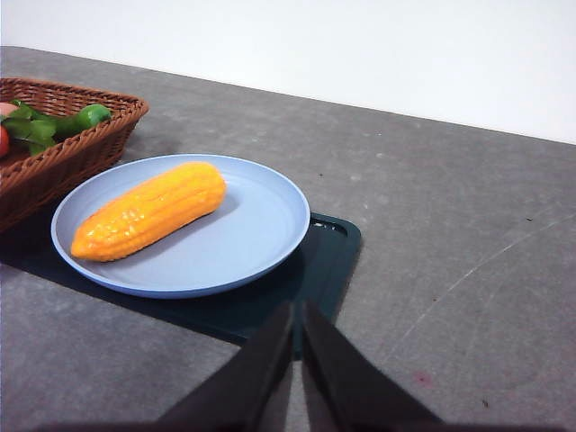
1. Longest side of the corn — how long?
I make the corn about 5.2 inches.
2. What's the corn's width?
It's about 1.8 inches across.
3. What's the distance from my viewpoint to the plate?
About 13.1 inches.
